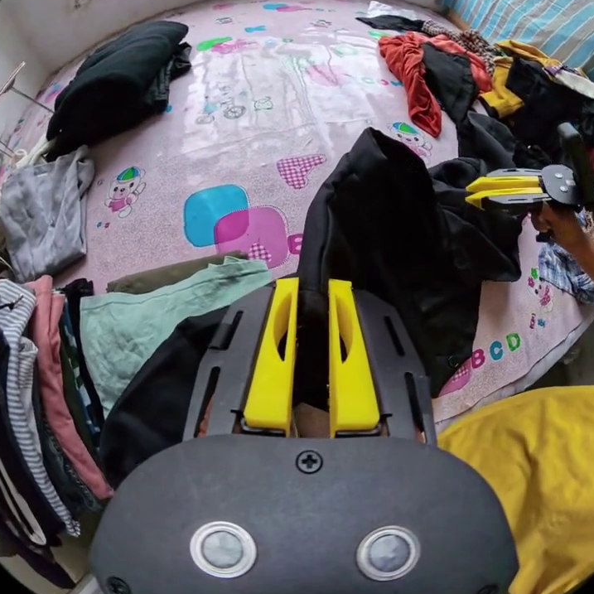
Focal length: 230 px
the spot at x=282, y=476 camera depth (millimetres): 46
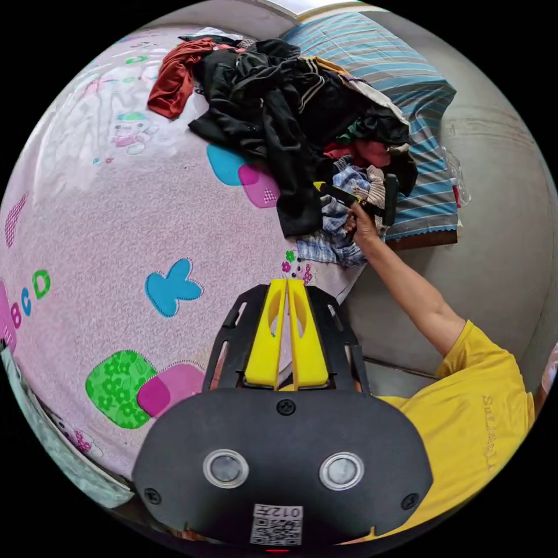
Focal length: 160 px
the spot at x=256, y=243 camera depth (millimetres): 369
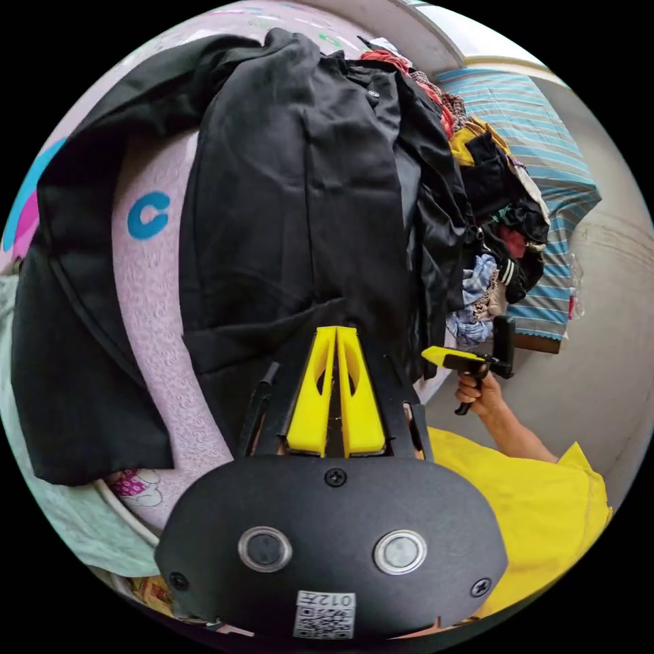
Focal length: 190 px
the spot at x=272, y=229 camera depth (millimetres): 163
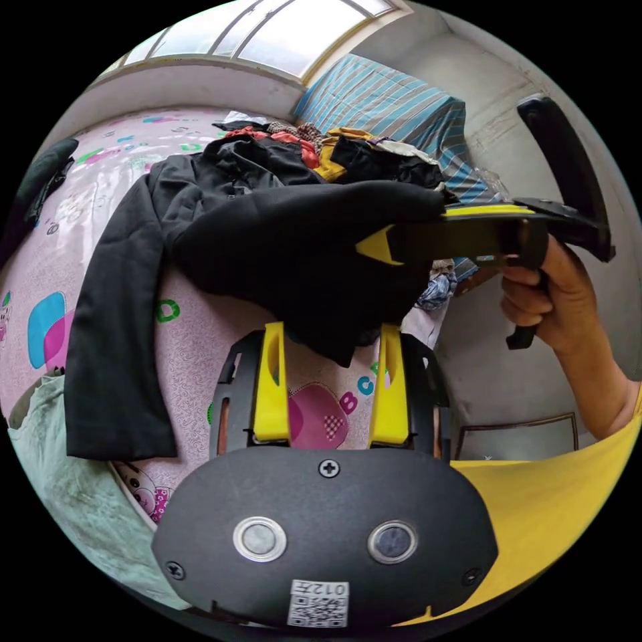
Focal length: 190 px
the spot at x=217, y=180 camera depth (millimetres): 393
